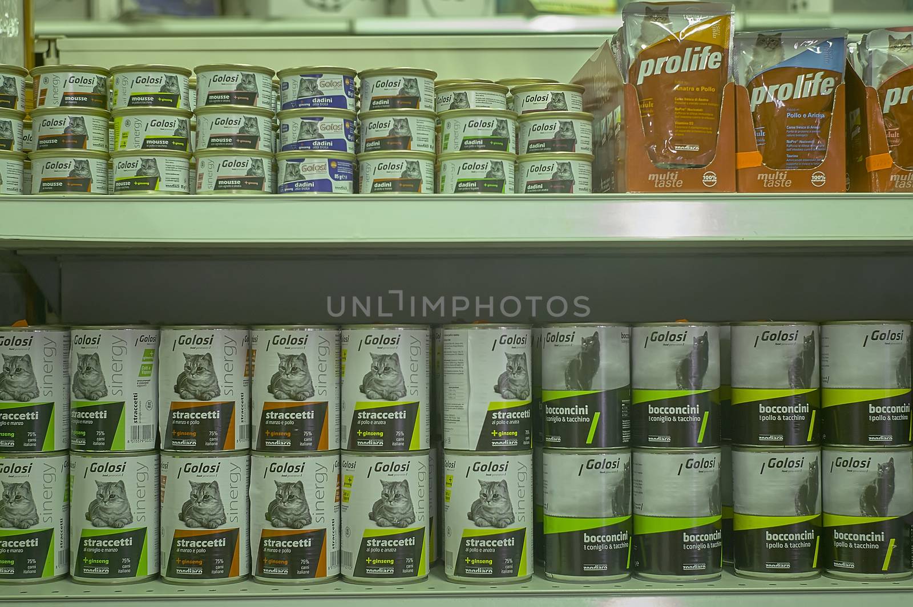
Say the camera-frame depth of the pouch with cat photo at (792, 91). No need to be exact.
Around 101cm.
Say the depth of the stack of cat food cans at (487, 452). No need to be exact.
Around 99cm.
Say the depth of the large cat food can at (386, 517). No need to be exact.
Around 99cm.
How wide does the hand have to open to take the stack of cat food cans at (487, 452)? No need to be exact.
Around 7cm.
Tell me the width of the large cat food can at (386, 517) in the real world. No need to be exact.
Around 7cm.
